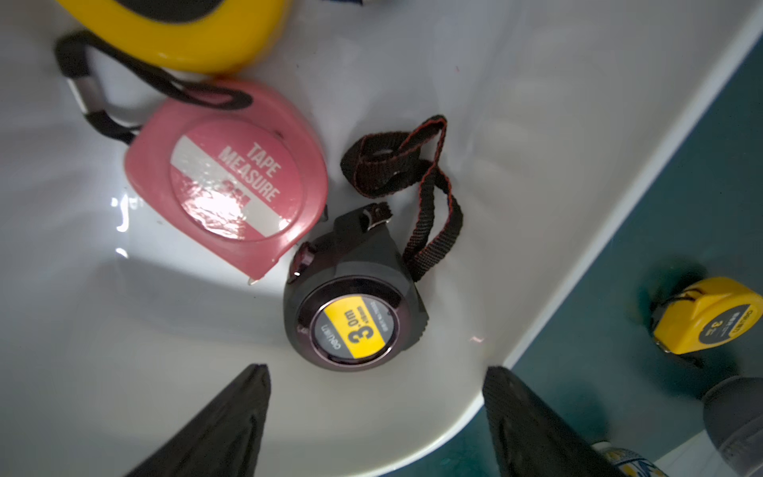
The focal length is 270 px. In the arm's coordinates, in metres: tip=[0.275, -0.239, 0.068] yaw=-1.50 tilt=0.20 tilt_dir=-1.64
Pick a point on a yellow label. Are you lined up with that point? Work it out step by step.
Yellow label: pixel (348, 313)
Where the gripper would land: (369, 338)
Offset right in the image: about -0.008 m
Offset up in the image: about 0.013 m
Image right, in the arm's axes = (cos(yaw), sin(yaw)) = (cos(-1.50), sin(-1.50)) = (0.071, -0.997)
Image up, in the arm's axes = (-sin(yaw), cos(yaw)) = (0.997, 0.071)
Move = offset right * image right + offset up * image up = -0.008 * (0.071, -0.997) + 0.013 * (0.997, 0.071) = (0.012, 0.009) m
Target = tip + move = (0.275, -0.239) + (0.012, 0.009) = (0.287, -0.230) m
Distance to move = sqrt(0.012^2 + 0.009^2) = 0.015 m
Lined up (within 0.02 m)? 0.015 < 0.02, so yes
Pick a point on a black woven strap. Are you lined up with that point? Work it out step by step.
Black woven strap: pixel (382, 163)
Where the gripper would land: (369, 338)
Offset right in the image: about 0.011 m
Offset up in the image: about 0.061 m
Image right, in the arm's axes = (cos(yaw), sin(yaw)) = (cos(-1.50), sin(-1.50)) = (0.071, -0.997)
Image up, in the arm's axes = (-sin(yaw), cos(yaw)) = (0.997, 0.071)
Move = offset right * image right + offset up * image up = 0.011 * (0.071, -0.997) + 0.061 * (0.997, 0.071) = (0.062, -0.007) m
Target = tip + move = (0.275, -0.239) + (0.062, -0.007) = (0.337, -0.246) m
Distance to move = sqrt(0.062^2 + (-0.007)^2) = 0.062 m
Lined up (within 0.02 m)? 0.062 >= 0.02, so no
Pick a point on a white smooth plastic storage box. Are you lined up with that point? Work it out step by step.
White smooth plastic storage box: pixel (573, 90)
Where the gripper would land: (369, 338)
Offset right in the image: about 0.068 m
Offset up in the image: about 0.085 m
Image right, in the arm's axes = (cos(yaw), sin(yaw)) = (cos(-1.50), sin(-1.50)) = (0.071, -0.997)
Image up, in the arm's axes = (-sin(yaw), cos(yaw)) = (0.997, 0.071)
Move = offset right * image right + offset up * image up = 0.068 * (0.071, -0.997) + 0.085 * (0.997, 0.071) = (0.090, -0.062) m
Target = tip + move = (0.275, -0.239) + (0.090, -0.062) = (0.365, -0.301) m
Distance to move = sqrt(0.090^2 + (-0.062)^2) = 0.109 m
Lined up (within 0.02 m)? 0.109 >= 0.02, so no
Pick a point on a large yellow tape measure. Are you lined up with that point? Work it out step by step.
Large yellow tape measure: pixel (208, 37)
Where the gripper would land: (369, 338)
Offset right in the image: about -0.037 m
Offset up in the image: about 0.098 m
Image right, in the arm's axes = (cos(yaw), sin(yaw)) = (cos(-1.50), sin(-1.50)) = (0.071, -0.997)
Image up, in the arm's axes = (-sin(yaw), cos(yaw)) = (0.997, 0.071)
Move = offset right * image right + offset up * image up = -0.037 * (0.071, -0.997) + 0.098 * (0.997, 0.071) = (0.095, 0.044) m
Target = tip + move = (0.275, -0.239) + (0.095, 0.044) = (0.370, -0.195) m
Distance to move = sqrt(0.095^2 + 0.044^2) = 0.105 m
Lined up (within 0.02 m)? 0.105 >= 0.02, so no
